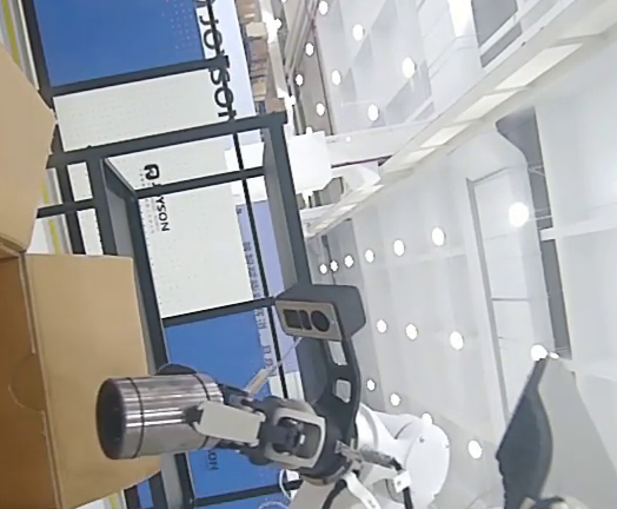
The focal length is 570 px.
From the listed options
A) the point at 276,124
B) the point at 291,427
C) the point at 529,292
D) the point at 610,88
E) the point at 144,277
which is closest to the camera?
the point at 291,427

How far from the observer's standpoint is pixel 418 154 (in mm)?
6357

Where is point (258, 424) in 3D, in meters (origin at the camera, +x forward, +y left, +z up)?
(0.382, 0.034, -0.118)

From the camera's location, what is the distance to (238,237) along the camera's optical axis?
3.32 metres

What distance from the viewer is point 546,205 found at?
5.39 meters

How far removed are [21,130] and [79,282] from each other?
0.506 ft

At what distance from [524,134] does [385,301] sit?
2.46m

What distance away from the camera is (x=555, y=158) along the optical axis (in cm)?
517.4

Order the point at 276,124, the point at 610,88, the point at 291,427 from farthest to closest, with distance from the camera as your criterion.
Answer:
the point at 610,88 > the point at 276,124 > the point at 291,427

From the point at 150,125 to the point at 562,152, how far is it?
3.50 m

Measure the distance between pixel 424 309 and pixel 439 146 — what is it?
1.79 meters

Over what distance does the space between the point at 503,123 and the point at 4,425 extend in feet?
19.44

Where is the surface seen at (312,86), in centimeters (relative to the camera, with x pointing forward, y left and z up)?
(675.8, -3.4, 188.9)

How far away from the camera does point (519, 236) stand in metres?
5.65

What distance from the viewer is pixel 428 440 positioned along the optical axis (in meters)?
0.49

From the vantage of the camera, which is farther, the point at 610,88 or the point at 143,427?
the point at 610,88

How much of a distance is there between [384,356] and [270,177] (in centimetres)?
617.8

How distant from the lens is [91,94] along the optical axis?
3439mm

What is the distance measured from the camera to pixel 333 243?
7.35m

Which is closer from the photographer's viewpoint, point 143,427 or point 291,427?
point 143,427

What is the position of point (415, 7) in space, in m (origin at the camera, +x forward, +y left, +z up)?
(5.854, -1.012, 2.351)

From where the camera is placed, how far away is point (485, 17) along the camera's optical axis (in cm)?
541.1

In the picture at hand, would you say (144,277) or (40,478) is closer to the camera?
(40,478)
